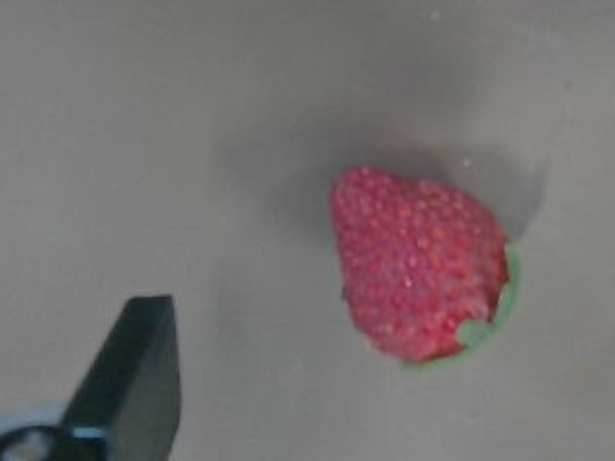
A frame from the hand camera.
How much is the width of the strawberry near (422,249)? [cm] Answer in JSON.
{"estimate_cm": 2.9}
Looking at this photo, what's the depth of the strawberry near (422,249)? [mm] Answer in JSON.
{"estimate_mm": 152}
